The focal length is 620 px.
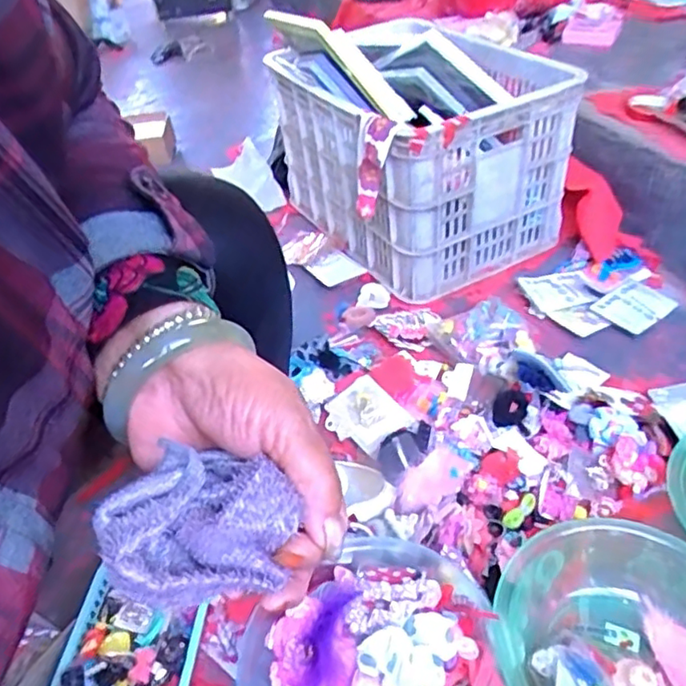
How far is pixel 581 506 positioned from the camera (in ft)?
2.362

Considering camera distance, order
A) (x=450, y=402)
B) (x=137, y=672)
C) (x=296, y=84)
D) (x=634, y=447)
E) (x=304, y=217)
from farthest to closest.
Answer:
1. (x=304, y=217)
2. (x=296, y=84)
3. (x=450, y=402)
4. (x=634, y=447)
5. (x=137, y=672)

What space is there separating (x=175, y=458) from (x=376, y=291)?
864mm

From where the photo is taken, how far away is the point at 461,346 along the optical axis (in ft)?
2.986

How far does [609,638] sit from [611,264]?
2.052 feet

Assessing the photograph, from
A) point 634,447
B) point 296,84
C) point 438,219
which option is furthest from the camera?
point 296,84

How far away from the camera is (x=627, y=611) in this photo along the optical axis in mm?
626

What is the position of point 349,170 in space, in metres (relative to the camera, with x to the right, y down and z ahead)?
(0.012, -0.296, 1.060)

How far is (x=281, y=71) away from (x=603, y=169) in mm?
616

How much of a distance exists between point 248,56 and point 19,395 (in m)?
2.650

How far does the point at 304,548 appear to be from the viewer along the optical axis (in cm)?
24.9

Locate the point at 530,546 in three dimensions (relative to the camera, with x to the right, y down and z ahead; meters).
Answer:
(0.194, 0.211, 0.640)

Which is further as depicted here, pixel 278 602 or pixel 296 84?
pixel 296 84

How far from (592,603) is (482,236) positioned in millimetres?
606

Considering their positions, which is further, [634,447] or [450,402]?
[450,402]

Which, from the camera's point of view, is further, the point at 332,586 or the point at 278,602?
the point at 332,586

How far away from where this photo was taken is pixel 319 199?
1246 mm

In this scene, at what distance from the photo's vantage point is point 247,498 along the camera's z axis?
0.774ft

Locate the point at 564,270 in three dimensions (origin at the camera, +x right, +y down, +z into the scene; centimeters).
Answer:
(38.1, -12.5, 106.5)

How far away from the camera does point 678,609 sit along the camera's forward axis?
0.607 metres

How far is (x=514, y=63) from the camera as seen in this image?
38.98 inches

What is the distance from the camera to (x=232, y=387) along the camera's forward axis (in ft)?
0.849

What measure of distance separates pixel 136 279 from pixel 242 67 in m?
2.513
